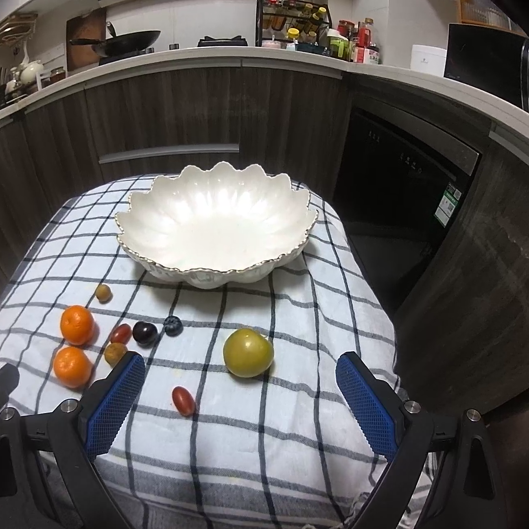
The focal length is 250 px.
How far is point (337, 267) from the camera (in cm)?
33.8
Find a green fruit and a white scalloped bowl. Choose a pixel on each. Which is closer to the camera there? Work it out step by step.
Green fruit: pixel (247, 349), depth: about 21.7 cm
White scalloped bowl: pixel (210, 228), depth: about 39.6 cm
Depths: 21.7 < 39.6
Answer: green fruit
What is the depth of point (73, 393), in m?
0.210
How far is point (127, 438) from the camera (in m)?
0.187
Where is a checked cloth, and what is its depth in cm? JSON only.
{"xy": [274, 451], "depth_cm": 18.3}
